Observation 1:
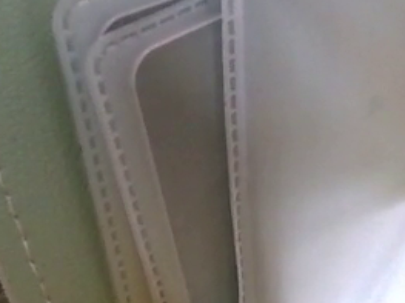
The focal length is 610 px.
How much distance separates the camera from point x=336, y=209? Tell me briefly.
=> Estimated at 9.2 cm.
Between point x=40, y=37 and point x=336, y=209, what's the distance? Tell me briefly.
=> It comes to 5.2 cm.
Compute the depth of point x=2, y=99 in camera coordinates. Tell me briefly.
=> I'd estimate 6.3 cm.
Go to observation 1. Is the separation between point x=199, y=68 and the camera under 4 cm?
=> No
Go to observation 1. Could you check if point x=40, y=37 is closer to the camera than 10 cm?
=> Yes
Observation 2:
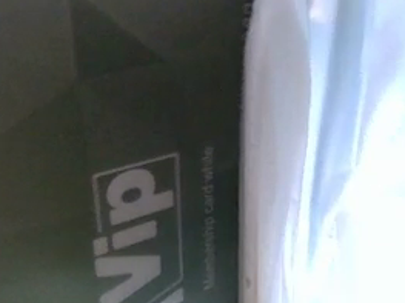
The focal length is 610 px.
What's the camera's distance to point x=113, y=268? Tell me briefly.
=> Looks like 10.0 cm.
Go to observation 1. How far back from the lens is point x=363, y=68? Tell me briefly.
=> That's 8.2 cm.
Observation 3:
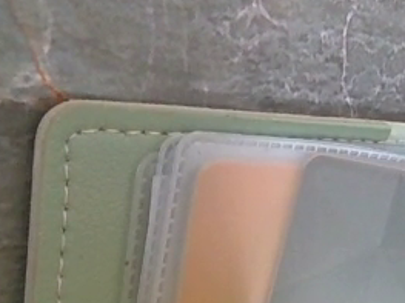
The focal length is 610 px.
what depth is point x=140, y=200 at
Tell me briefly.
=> Looks like 8.2 cm.
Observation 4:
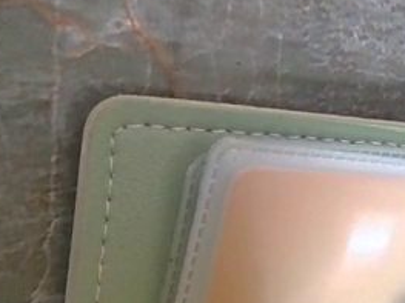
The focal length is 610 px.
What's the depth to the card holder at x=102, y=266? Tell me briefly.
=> About 8.3 cm from the camera.
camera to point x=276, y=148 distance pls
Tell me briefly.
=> It's roughly 8.9 cm from the lens.
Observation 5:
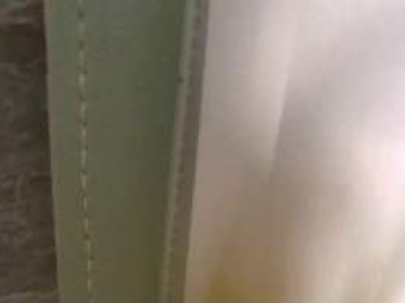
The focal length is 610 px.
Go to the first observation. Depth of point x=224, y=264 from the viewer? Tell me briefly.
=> 8.5 cm, roughly.
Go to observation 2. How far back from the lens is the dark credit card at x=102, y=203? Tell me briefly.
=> Around 9.5 cm.
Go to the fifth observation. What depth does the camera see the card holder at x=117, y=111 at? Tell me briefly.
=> It's about 7.4 cm away.
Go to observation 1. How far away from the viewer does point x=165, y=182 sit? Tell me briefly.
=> 7.5 cm from the camera.
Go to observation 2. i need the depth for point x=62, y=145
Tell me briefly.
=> It's 8.9 cm away.
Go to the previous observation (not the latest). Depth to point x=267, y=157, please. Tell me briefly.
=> Depth: 8.8 cm.
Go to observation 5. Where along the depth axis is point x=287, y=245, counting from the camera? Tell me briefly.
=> Roughly 8.4 cm.
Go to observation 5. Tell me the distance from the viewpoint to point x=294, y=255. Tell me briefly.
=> Close to 8.5 cm.
